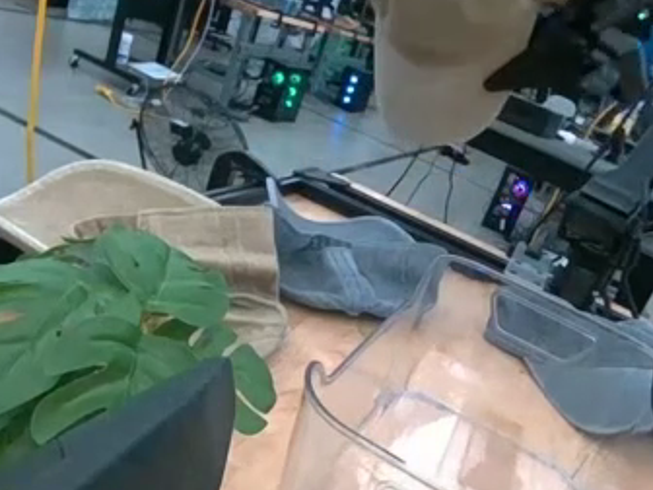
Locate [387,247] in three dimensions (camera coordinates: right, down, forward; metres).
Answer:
(0.063, 0.003, 0.638)

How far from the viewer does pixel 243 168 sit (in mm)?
758

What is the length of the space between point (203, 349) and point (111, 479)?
0.151 meters

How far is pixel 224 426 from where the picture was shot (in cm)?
10.3

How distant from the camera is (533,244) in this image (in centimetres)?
85.1

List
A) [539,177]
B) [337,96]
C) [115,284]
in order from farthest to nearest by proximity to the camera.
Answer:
[337,96]
[539,177]
[115,284]

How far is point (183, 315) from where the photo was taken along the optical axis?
212 millimetres

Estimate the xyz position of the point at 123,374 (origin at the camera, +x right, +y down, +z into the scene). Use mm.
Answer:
(-59, 38, 189)

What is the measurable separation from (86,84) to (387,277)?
4.476m

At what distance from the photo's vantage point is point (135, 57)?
519.0cm

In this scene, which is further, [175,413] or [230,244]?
[230,244]

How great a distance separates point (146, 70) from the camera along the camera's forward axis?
493.1 centimetres

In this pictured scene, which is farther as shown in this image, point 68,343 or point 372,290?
point 372,290

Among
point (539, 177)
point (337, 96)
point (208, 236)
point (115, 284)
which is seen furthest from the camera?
point (337, 96)

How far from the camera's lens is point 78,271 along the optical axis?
0.207 m

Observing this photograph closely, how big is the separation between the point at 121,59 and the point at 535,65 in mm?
4993

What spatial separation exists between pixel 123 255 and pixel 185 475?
0.142 metres

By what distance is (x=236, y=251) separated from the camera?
0.476 m

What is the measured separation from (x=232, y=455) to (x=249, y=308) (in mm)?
140

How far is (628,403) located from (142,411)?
49.7 cm

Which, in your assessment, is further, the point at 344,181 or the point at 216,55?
the point at 216,55

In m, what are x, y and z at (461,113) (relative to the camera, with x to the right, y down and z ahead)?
(0.118, -0.114, 0.543)

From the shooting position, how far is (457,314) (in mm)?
636
